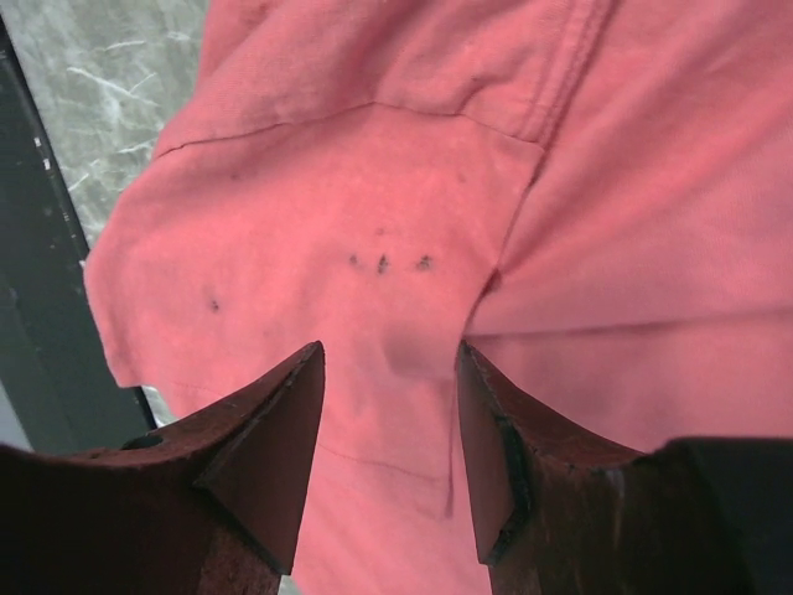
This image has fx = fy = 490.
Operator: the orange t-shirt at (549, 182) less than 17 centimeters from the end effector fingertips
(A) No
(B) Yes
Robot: (B) Yes
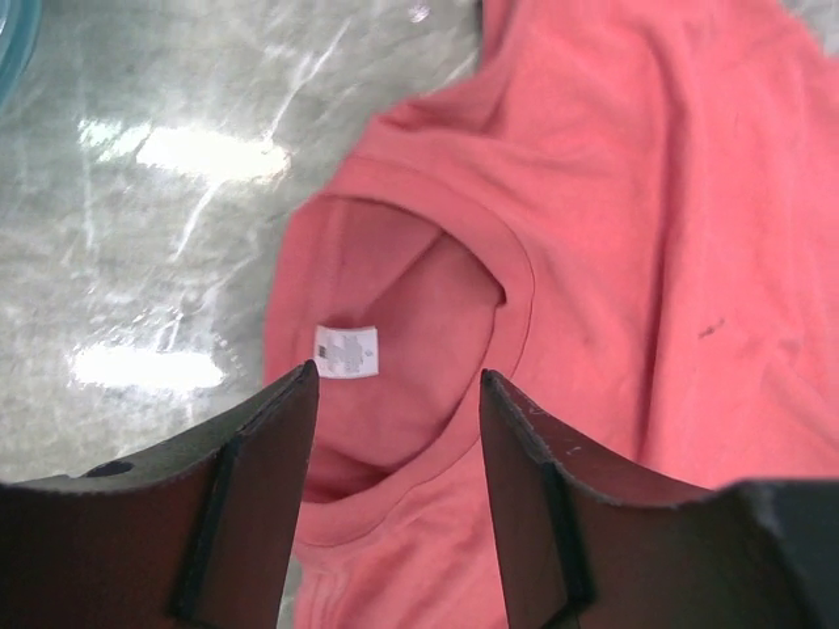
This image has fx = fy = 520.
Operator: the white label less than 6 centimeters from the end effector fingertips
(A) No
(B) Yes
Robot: (A) No
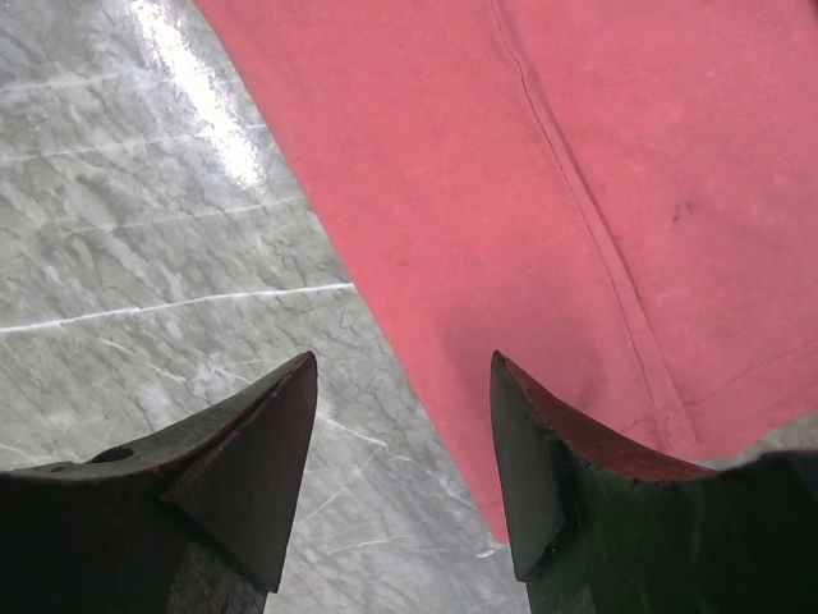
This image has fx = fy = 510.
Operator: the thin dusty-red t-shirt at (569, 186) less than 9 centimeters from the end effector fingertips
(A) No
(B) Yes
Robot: (A) No
